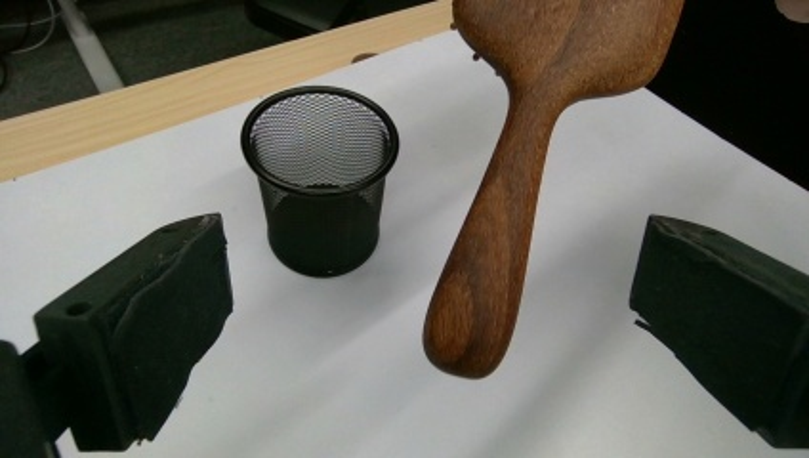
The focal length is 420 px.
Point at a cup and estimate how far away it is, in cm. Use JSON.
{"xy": [319, 132], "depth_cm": 28.9}
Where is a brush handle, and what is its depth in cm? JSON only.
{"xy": [470, 319], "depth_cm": 13.4}
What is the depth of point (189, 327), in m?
0.074
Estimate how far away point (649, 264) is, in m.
0.086
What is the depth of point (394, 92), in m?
0.423
